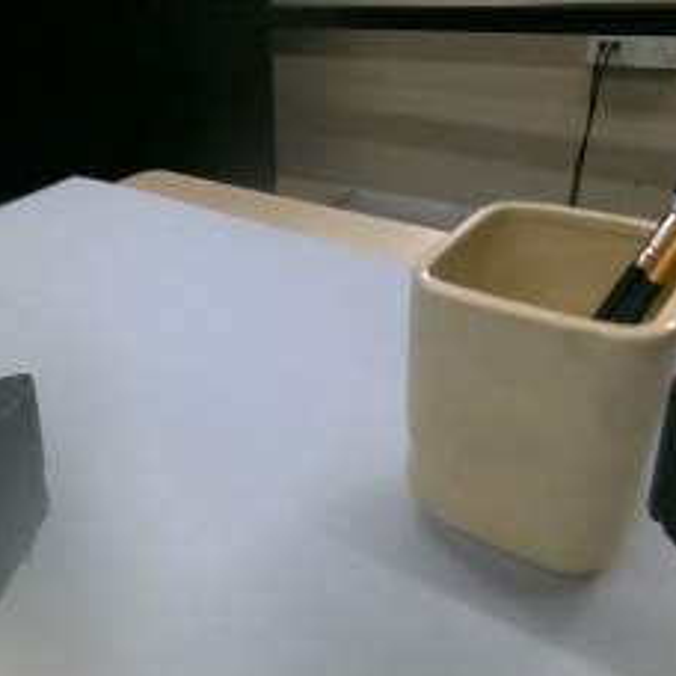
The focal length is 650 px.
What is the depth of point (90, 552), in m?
0.269
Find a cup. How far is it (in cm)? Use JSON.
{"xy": [544, 392], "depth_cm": 19.4}
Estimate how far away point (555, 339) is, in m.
0.184
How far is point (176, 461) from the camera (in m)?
0.310
